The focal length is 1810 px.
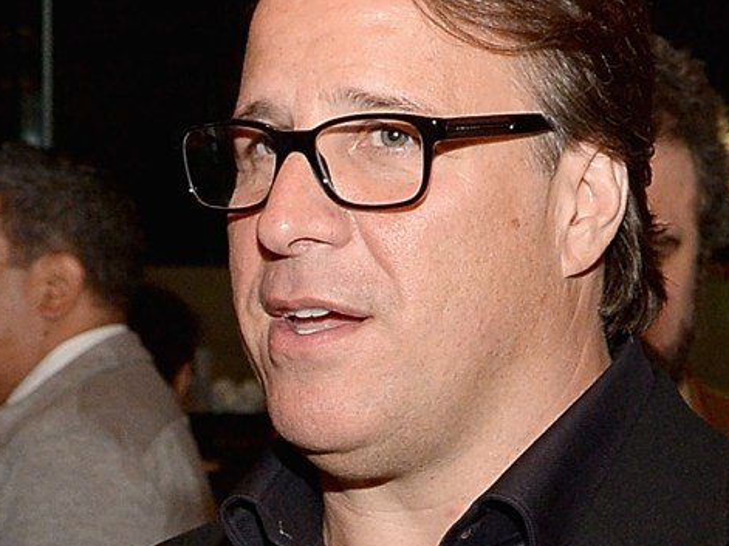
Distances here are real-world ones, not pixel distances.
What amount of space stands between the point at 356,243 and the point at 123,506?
150 centimetres

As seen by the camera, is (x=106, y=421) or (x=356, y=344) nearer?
(x=356, y=344)

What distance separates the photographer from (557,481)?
4.57 feet

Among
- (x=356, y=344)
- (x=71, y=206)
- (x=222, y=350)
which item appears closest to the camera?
(x=356, y=344)

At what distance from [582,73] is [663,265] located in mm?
859

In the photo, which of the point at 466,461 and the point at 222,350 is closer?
the point at 466,461

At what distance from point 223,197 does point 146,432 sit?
1.40m

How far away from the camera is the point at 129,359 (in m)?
3.18

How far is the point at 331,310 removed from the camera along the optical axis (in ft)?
4.53

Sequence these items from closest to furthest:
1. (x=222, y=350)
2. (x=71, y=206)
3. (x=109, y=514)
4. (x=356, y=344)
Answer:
(x=356, y=344)
(x=109, y=514)
(x=71, y=206)
(x=222, y=350)

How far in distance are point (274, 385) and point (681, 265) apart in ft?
3.46

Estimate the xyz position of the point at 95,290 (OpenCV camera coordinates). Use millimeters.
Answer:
(-491, 31, 3291)

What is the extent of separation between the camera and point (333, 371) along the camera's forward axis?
1378 millimetres

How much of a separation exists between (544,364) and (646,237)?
0.22 m

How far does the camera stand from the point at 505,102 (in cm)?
142

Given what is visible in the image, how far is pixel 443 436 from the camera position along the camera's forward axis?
4.60 ft

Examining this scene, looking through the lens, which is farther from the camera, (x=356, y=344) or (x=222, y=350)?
(x=222, y=350)

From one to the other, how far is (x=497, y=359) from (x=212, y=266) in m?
4.13

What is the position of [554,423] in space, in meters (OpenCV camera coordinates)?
(0.15, 0.12, 1.44)

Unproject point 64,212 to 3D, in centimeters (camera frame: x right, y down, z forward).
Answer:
(-56, -11, 337)

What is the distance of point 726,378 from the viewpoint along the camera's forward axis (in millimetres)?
4534

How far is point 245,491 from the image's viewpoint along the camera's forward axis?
155 centimetres

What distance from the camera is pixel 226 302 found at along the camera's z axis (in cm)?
547
